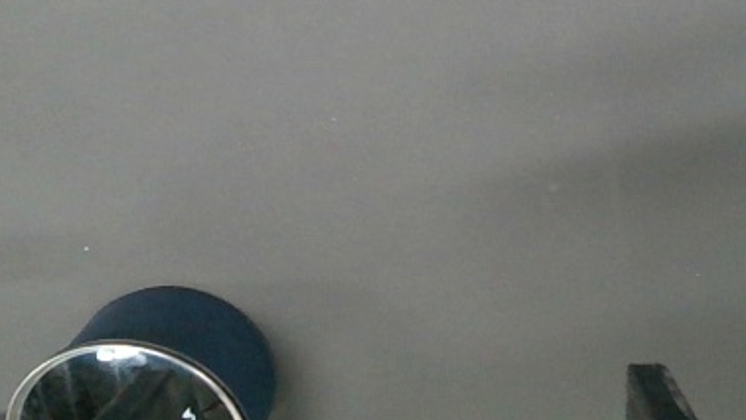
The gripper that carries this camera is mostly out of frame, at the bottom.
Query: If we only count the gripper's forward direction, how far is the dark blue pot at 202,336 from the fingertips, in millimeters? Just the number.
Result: 368
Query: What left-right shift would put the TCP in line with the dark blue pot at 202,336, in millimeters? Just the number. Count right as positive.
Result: -169
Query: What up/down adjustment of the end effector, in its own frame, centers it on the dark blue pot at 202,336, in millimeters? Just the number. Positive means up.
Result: -119
